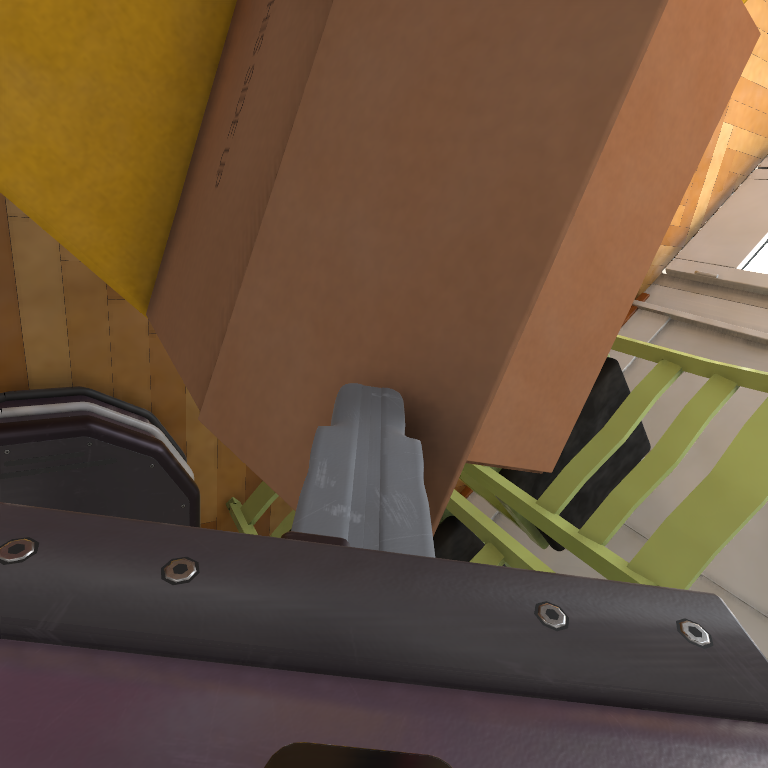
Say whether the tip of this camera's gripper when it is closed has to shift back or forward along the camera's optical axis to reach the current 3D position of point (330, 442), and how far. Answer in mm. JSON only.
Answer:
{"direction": "back", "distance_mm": 40}

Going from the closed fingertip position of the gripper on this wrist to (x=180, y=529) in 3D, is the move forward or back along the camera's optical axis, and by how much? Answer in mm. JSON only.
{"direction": "back", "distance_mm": 90}

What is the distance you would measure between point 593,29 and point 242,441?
0.19 m

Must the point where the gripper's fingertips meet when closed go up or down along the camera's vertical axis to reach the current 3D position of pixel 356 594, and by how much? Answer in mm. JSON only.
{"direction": "down", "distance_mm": 19}

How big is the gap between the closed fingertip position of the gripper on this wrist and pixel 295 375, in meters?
0.05

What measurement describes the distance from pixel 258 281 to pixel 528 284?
0.413 feet

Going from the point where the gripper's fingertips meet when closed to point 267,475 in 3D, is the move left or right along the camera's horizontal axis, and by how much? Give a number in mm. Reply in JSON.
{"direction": "left", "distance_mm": 42}

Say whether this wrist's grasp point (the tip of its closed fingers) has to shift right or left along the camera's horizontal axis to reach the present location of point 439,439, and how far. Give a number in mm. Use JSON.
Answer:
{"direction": "right", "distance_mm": 22}

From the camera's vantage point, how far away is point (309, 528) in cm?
9.6

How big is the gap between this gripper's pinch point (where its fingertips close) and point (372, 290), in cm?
4.5

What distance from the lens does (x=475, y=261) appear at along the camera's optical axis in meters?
0.15

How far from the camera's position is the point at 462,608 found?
6.8 cm

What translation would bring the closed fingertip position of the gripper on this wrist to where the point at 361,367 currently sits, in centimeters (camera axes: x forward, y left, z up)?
(1.6, 0.3, 1.5)

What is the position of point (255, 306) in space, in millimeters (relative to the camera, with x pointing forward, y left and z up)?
(222, 56, 34)

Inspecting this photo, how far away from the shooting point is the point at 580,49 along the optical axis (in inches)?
5.47

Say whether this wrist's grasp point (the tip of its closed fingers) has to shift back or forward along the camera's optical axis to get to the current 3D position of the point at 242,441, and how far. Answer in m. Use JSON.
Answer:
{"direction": "forward", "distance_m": 0.056}

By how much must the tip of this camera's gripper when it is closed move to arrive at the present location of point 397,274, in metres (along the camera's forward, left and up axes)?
(0.009, -0.010, 0.047)

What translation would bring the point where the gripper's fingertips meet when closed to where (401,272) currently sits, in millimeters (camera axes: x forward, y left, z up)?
(8, -11, 47)

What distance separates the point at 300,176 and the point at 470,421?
13.0cm

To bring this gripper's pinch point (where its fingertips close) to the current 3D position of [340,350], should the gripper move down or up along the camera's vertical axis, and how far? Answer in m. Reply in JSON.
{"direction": "up", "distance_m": 0.022}
